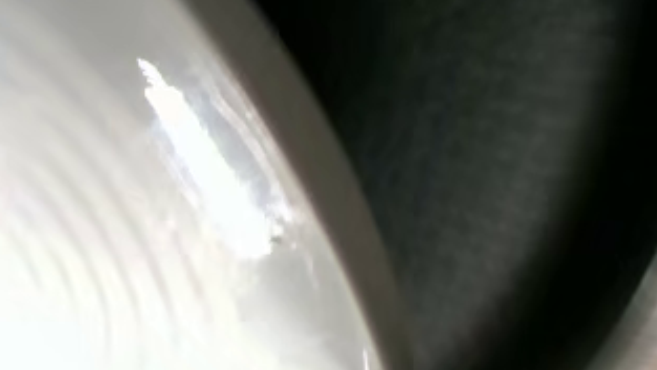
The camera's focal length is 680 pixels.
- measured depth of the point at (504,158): 11.9 centimeters
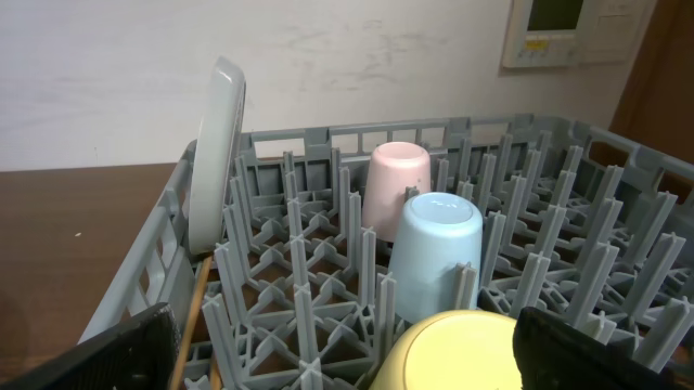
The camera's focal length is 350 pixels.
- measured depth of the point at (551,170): 49.8 centimeters
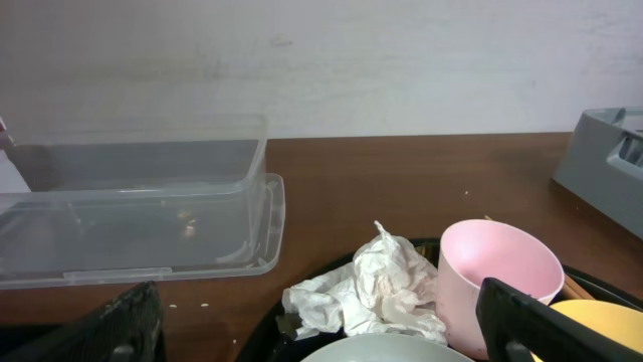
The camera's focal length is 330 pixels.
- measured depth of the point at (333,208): 42.8 centimeters
